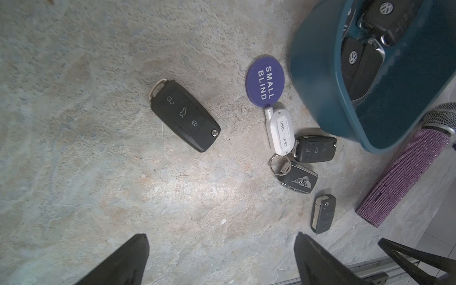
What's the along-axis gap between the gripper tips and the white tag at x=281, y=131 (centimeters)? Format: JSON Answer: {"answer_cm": 10.9}
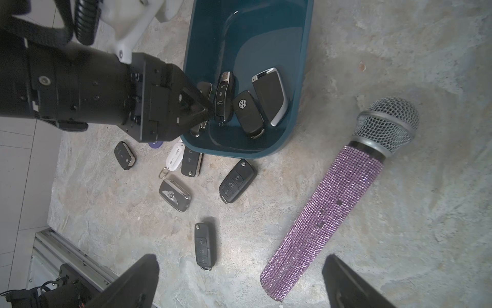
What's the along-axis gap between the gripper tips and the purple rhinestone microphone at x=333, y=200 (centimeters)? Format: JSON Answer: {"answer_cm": 8.3}
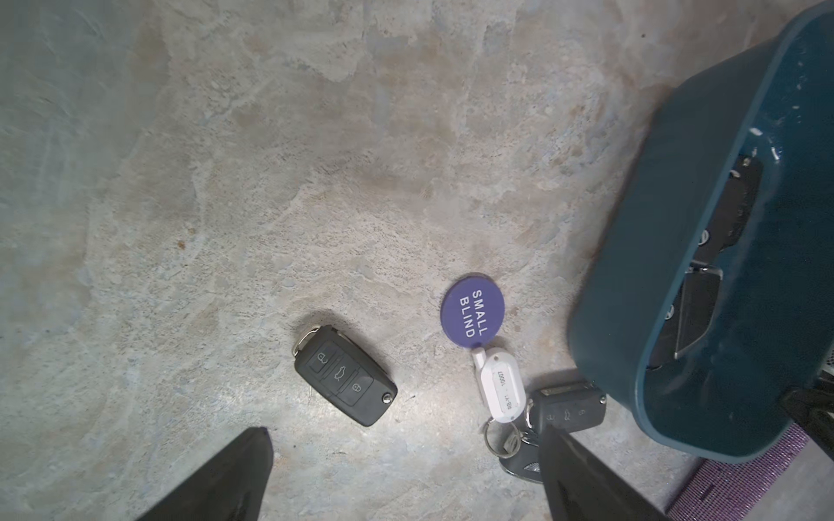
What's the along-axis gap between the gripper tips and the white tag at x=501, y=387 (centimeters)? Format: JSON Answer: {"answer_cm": 8.6}
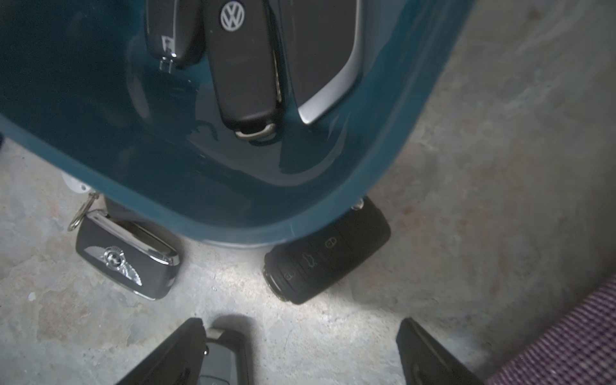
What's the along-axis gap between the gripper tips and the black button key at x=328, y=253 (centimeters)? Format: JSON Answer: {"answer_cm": 2.2}
